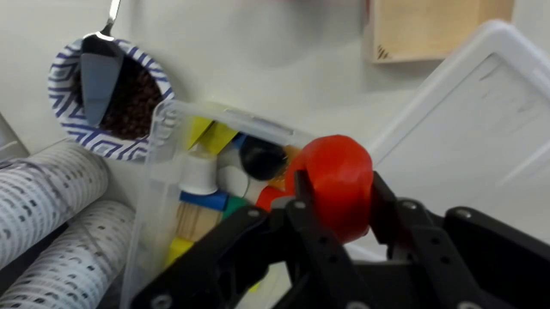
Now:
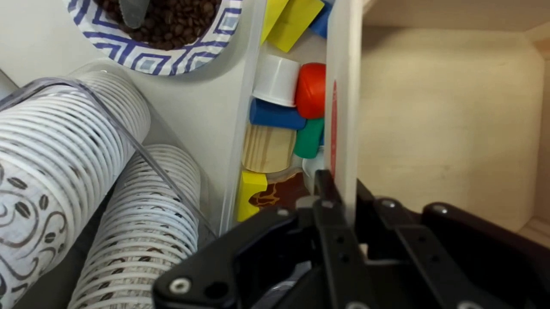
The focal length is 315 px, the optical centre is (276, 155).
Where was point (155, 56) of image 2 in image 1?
[111, 144]
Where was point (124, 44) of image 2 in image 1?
[90, 132]
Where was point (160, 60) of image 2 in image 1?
[113, 147]
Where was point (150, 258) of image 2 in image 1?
[42, 302]
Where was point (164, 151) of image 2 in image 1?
[113, 208]
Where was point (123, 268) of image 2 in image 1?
[18, 306]
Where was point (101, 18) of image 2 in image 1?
[78, 113]
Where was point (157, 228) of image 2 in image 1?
[63, 278]
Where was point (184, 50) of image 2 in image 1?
[133, 142]
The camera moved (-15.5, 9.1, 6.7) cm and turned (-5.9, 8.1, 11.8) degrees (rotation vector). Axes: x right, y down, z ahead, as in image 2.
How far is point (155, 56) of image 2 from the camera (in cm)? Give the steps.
In image 1: (111, 144)
Lens distortion: small
Corrected for the turn = (111, 144) rotated by (5.9, -8.1, -11.8) degrees = (47, 151)
Shift in x = 47 − 155 = -108 px
Pixels from centre = 47 − 276 = -229 px
Depth = (focal length × move right − pixels from centre × move ahead) ÷ shift = (315 × (-15.5) − (-229) × 6.7) ÷ (-108) = (-4882.5 − (-1534.3)) ÷ (-108) = -3348.2 ÷ (-108) = 31.0 cm
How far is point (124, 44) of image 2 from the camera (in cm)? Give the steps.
In image 1: (90, 132)
Lens distortion: small
Corrected for the turn = (90, 132) rotated by (5.9, -8.1, -11.8) degrees = (18, 143)
Shift in x = 18 − 124 = -106 px
Pixels from centre = 18 − 276 = -258 px
Depth = (focal length × move right − pixels from centre × move ahead) ÷ shift = (315 × (-15.5) − (-258) × 6.7) ÷ (-106) = (-4882.5 − (-1728.6)) ÷ (-106) = -3153.9 ÷ (-106) = 29.8 cm
